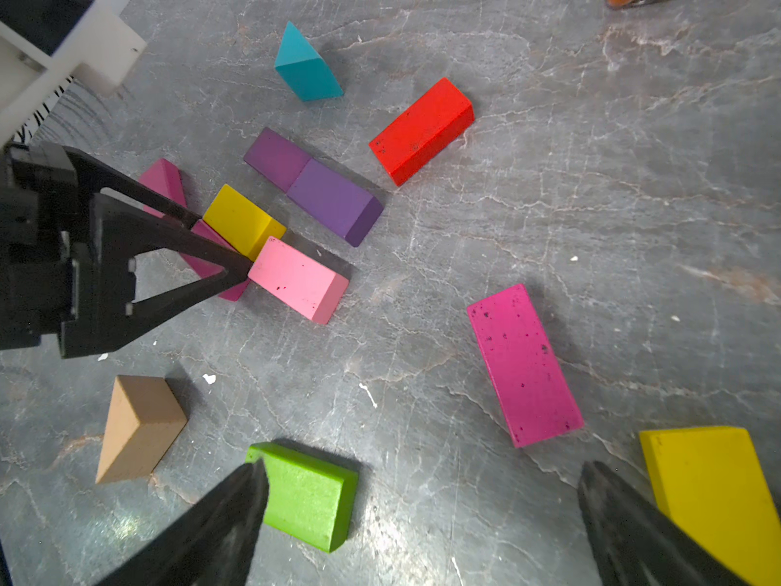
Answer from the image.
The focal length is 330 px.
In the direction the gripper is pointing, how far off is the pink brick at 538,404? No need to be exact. Around 39 mm forward.
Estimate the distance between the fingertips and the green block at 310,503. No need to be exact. About 92 mm from the green block at 310,503.
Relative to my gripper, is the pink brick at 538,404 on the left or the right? For the pink brick at 538,404, it's right.
